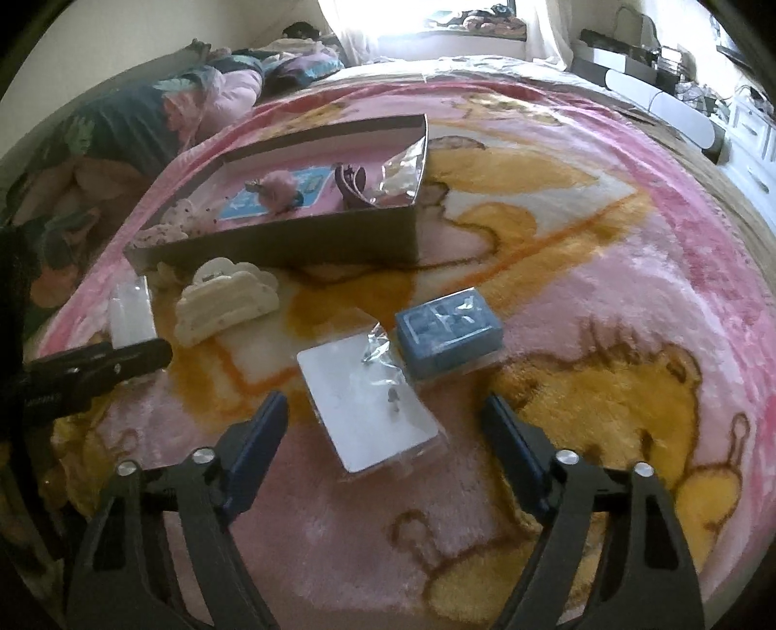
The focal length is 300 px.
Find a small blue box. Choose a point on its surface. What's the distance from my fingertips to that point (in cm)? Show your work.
Where the fingertips would meet: pixel (387, 400), depth: about 12.9 cm
Small blue box: pixel (449, 335), depth: about 12.0 cm
Forward = object depth - fingertip depth = 12.0 - 12.9 = -0.9 cm
Right of the fingertips: about 2.5 cm
Down from the fingertips: about -3.0 cm
Straight-line distance = sqrt(forward^2 + right^2 + down^2) = sqrt((-0.9)^2 + 2.5^2 + (-3.0)^2) = 4.0 cm
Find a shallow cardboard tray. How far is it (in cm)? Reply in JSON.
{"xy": [311, 238], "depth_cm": 17.8}
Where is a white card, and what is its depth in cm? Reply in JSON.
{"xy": [369, 407], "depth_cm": 11.5}
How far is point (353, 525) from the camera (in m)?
0.10
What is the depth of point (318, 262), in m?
0.20
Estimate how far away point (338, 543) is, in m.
0.09
